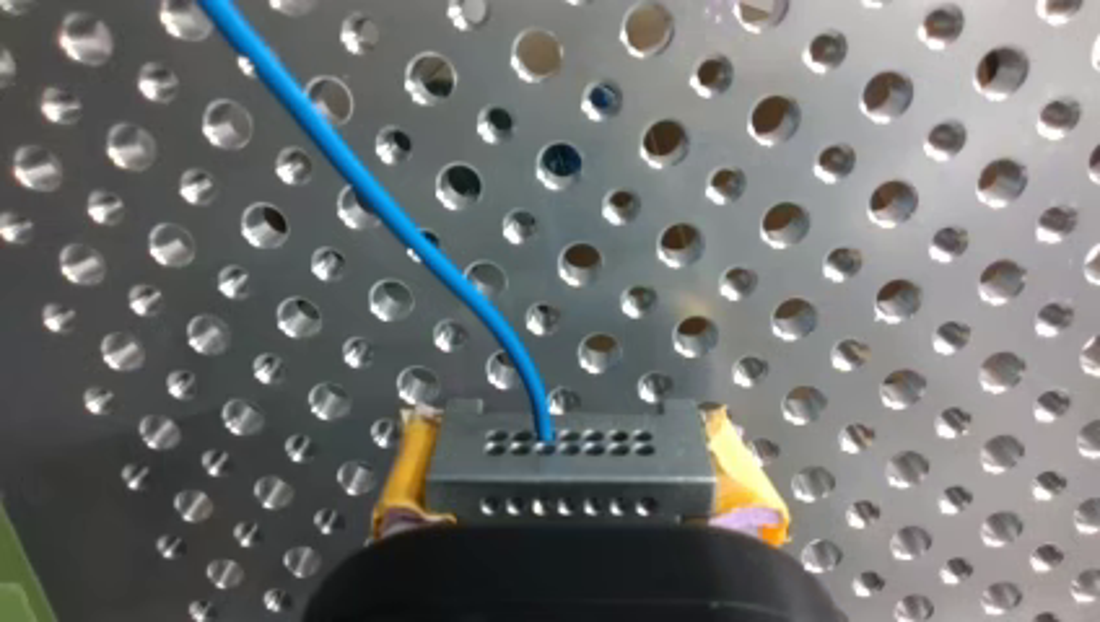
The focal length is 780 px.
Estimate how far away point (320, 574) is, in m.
0.189
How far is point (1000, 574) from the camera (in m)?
0.182
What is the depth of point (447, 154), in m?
0.149
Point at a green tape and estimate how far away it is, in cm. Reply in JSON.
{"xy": [22, 576], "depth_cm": 19.4}
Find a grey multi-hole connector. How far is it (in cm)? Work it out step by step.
Location: (623, 470)
Opposite edges: (431, 461), (709, 461)
Size in the image = 709 − 431 = 278 px
Physical size ≈ 3.9 cm
Distance from the camera = focal length × physical size ÷ size in the image = 780 × 3.9 ÷ 278 = 10.9 cm
